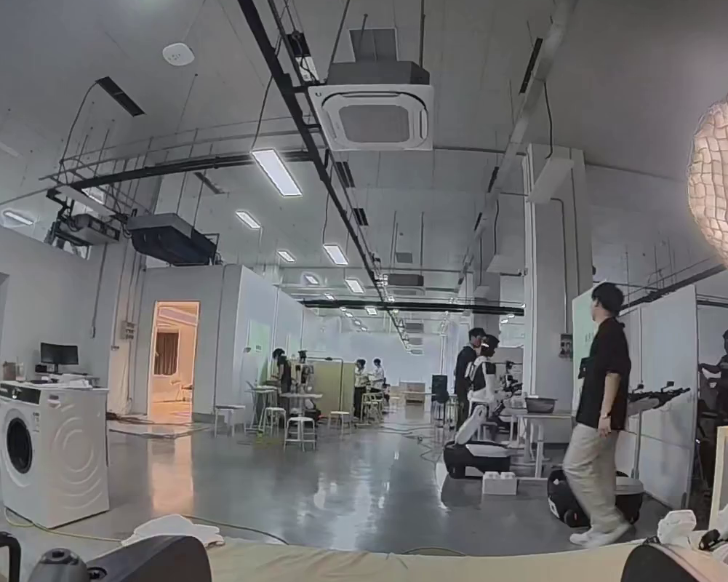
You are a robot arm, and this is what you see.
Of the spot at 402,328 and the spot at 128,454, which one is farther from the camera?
spot at 402,328
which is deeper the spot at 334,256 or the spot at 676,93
spot at 334,256
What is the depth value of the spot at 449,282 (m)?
8.47
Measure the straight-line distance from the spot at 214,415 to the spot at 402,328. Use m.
3.79
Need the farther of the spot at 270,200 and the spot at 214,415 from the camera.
spot at 270,200
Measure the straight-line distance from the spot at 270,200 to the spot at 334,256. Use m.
1.68
